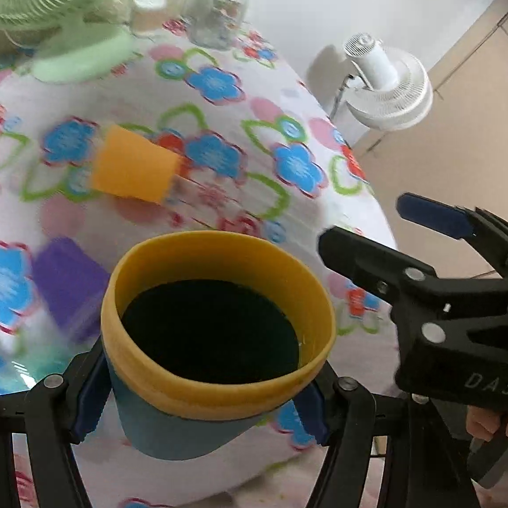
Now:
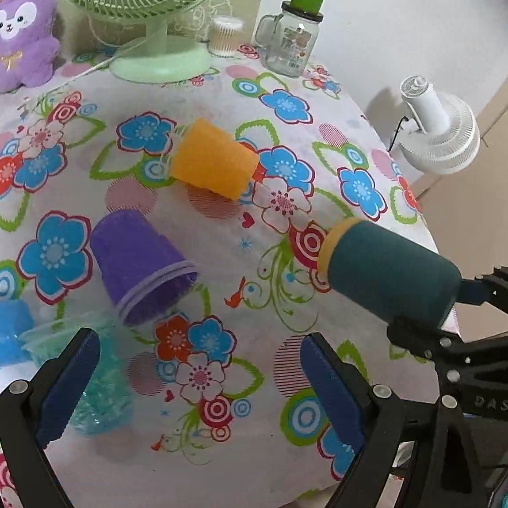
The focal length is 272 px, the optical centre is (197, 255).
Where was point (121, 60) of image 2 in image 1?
[40, 61]
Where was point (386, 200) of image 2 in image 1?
[326, 172]
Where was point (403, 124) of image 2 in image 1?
[349, 82]
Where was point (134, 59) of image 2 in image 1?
[53, 57]
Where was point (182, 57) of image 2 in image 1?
[103, 47]
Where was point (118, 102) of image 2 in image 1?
[40, 111]
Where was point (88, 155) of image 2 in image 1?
[17, 176]
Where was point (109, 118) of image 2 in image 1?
[33, 131]
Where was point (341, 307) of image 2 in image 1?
hidden
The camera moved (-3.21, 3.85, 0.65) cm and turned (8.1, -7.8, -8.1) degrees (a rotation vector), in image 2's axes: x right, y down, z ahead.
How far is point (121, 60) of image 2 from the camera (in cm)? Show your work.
In image 1: (40, 61)
Lens distortion: too large to triangulate
Depth: about 34.5 cm
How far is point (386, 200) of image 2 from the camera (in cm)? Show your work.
In image 1: (326, 172)
Lens distortion: too large to triangulate
Depth: about 30.5 cm
